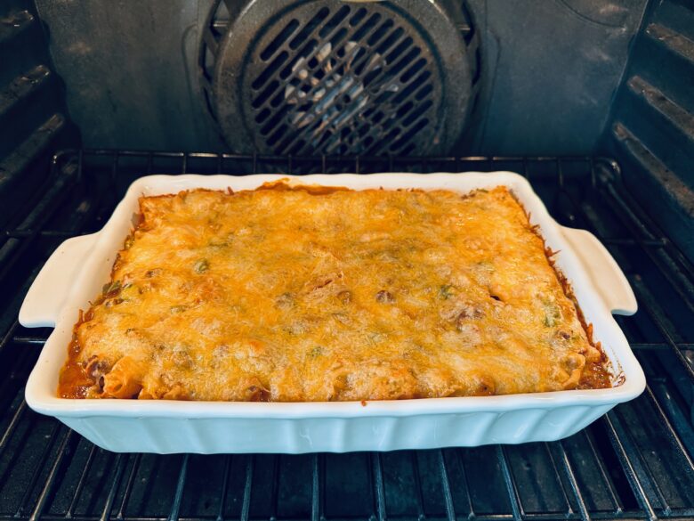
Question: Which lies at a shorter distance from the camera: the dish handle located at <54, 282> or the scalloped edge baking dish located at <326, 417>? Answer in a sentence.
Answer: The scalloped edge baking dish is closer.

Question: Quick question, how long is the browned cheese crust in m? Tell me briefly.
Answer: Roughly 0.304 m.

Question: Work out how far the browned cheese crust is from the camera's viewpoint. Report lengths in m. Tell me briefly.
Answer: Looks like 0.478 m.

